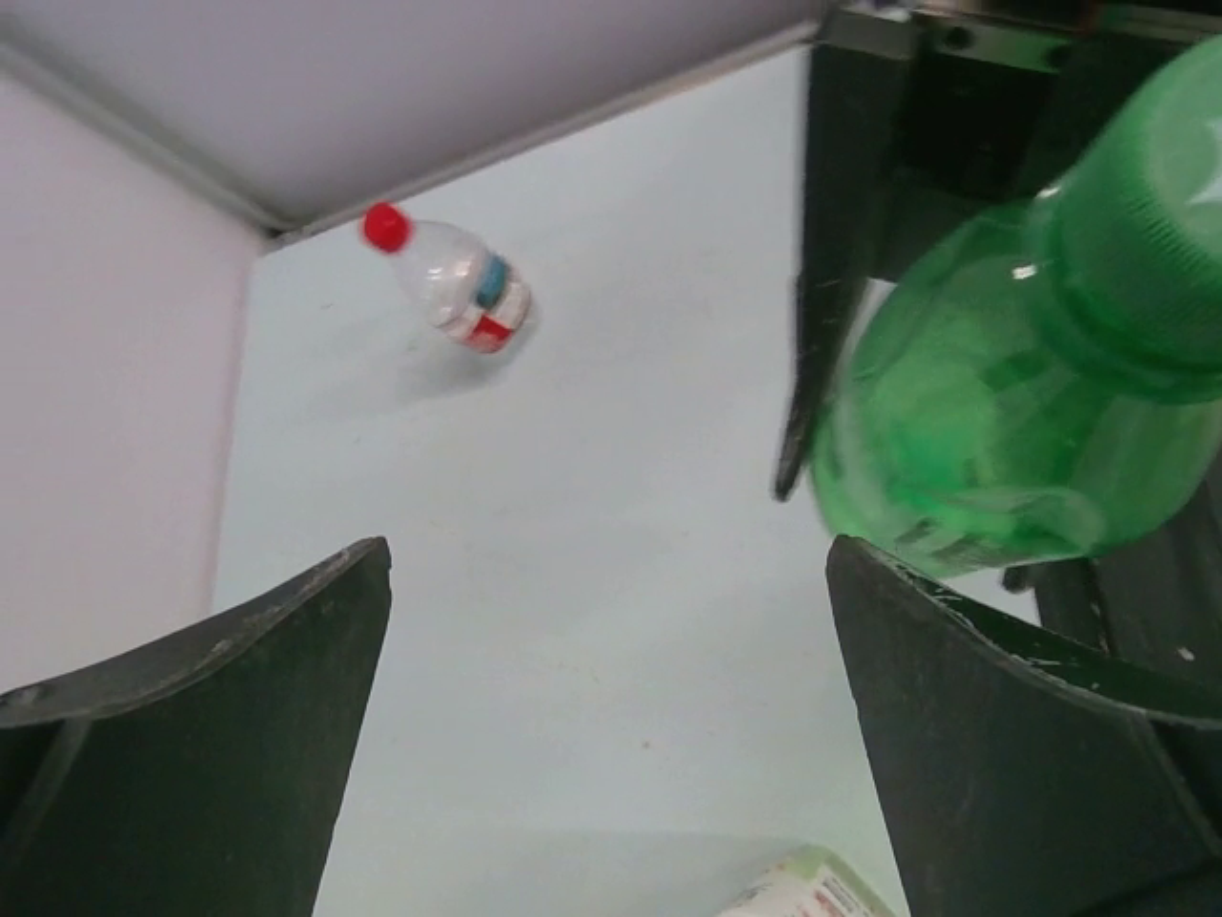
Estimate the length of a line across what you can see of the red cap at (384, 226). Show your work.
True size ~ 3.2 cm
Endpoints: (366, 212), (405, 243)
Size in pixels = sqrt((405 - 366)**2 + (243 - 212)**2) = 50 px
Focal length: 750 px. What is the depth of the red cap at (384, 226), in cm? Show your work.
Distance = focal length * true size / size in pixels = 750 * 3.2 / 50 = 48.0 cm
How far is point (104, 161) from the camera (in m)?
0.710
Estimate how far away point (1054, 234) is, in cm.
8.2
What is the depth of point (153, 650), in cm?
9.1
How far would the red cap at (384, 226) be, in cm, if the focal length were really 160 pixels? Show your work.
Distance = focal length * true size / size in pixels = 160 * 3.2 / 50 = 10.2 cm
